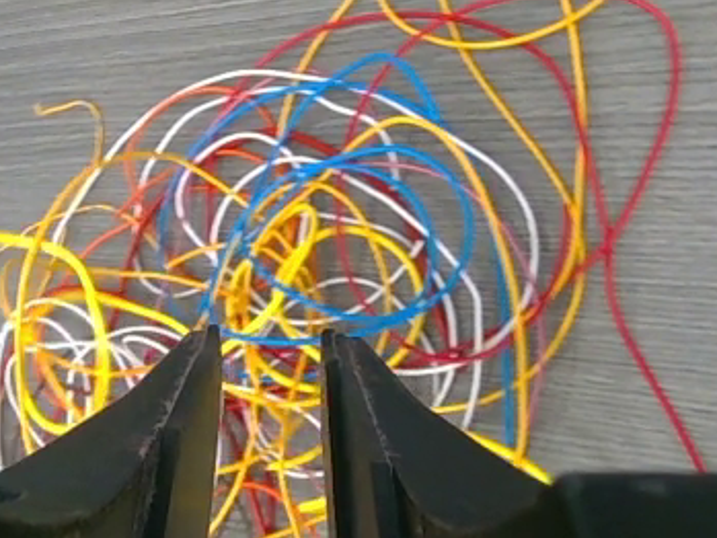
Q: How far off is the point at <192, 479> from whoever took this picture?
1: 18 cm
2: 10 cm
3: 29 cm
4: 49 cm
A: 2: 10 cm
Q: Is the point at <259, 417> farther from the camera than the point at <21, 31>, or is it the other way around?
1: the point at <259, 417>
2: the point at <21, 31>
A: 2: the point at <21, 31>
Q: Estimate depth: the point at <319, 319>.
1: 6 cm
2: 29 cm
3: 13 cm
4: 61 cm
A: 2: 29 cm
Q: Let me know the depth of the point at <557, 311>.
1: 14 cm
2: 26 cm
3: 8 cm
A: 2: 26 cm
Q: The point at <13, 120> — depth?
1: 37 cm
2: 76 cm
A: 1: 37 cm
